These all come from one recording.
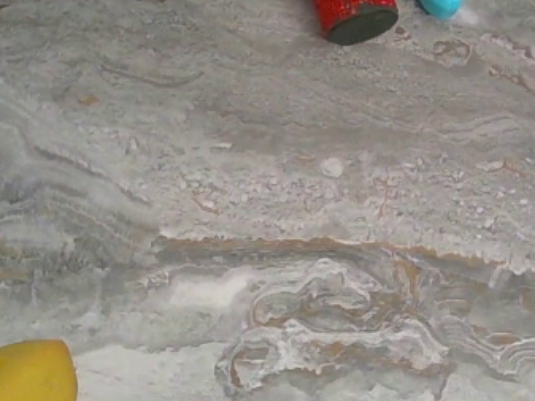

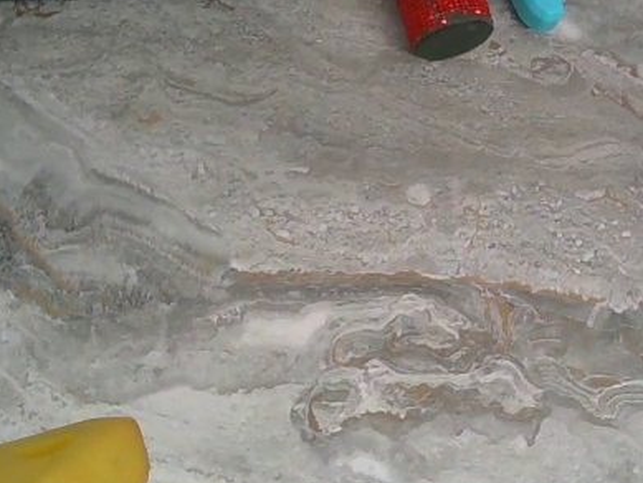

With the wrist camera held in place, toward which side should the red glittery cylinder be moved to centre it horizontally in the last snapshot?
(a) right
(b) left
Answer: (b)
